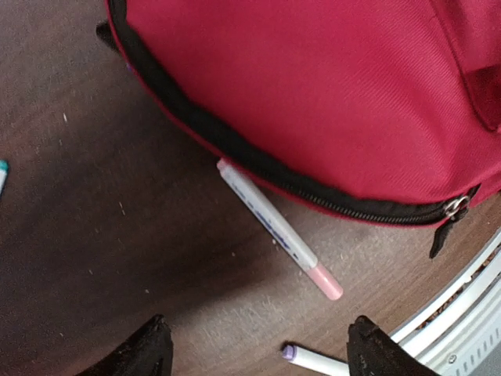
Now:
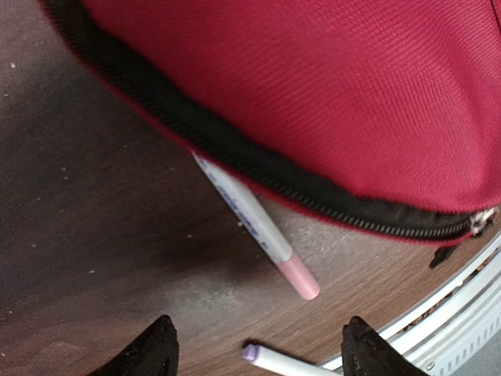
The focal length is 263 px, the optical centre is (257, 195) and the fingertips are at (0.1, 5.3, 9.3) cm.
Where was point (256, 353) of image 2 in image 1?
[293, 353]
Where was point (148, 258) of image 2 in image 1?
[198, 276]
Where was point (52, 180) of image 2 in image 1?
[110, 215]
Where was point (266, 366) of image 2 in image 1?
[303, 364]
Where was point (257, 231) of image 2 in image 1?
[288, 244]
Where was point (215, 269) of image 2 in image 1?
[256, 280]
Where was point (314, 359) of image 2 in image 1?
[344, 357]
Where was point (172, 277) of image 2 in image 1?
[218, 291]
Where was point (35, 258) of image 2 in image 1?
[91, 283]
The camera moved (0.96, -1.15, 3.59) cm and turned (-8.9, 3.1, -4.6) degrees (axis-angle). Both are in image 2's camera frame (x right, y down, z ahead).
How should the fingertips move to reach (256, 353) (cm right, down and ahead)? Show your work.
Same point in image 1: (293, 353)
Lens distortion: significant, but it mostly cancels in the depth
Without the rotation = (293, 353) rotated by (8.9, -3.1, 4.6) degrees = (266, 303)
Parallax in y = 303 - 353 = -50 px
Pixels from centre = 303 - 195 = 108 px
Depth = (focal length * move down - pixels from centre * move ahead) / parallax = (263 * (-1.15) - 108 * 3.59) / (-50) = (-302.45 - 387.72) / (-50) = -690.17 / (-50) = 13.8 cm
Right of the camera ≈ 0.0 cm
Down from the camera ≈ 9.4 cm
From the fingertips = (right, down, depth) - fingertips = (0.0, 9.4, 13.8) - (0.1, 5.3, 9.3) = (-0.1, 4.1, 4.5) cm
Would the fingertips close on that exact spot? no
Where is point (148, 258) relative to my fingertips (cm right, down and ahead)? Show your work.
Same point in image 1: (198, 276)
Lens distortion: too large to triangulate
Depth by eye ≈ 13.9 cm
Right of the camera ≈ -6.2 cm
Down from the camera ≈ 3.6 cm
From the fingertips = (right, down, depth) - fingertips = (-6.2, 3.6, 13.9) - (0.1, 5.3, 9.3) = (-6.3, -1.7, 4.6) cm
Would the fingertips close on that exact spot? no
